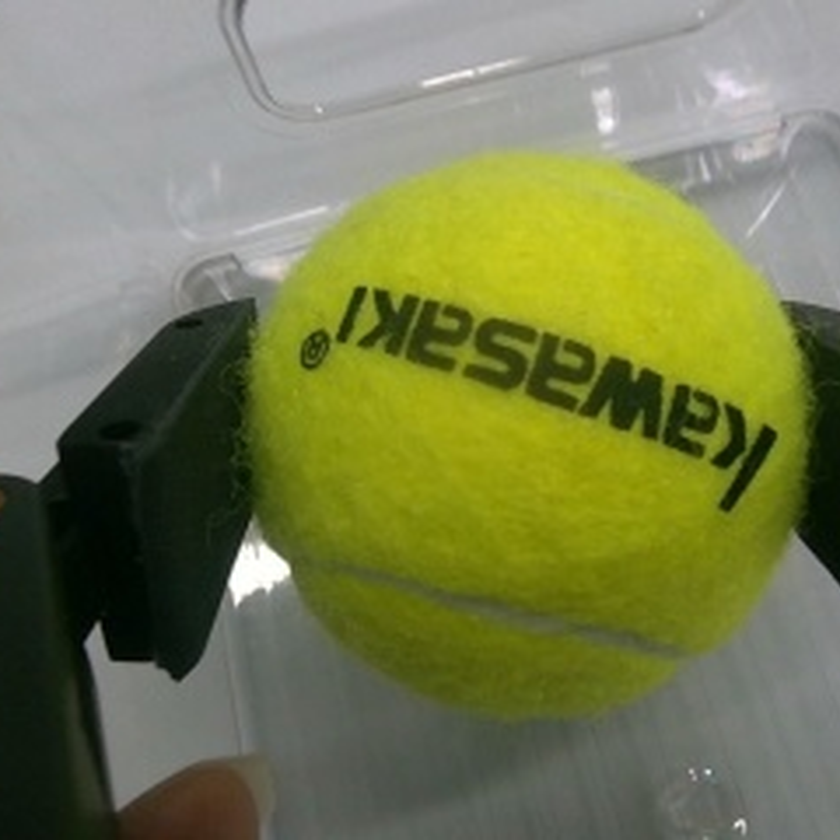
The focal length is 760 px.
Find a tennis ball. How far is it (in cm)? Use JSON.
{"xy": [530, 393], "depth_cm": 7.6}
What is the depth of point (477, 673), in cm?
8.6
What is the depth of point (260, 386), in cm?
9.1
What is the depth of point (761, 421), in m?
0.083
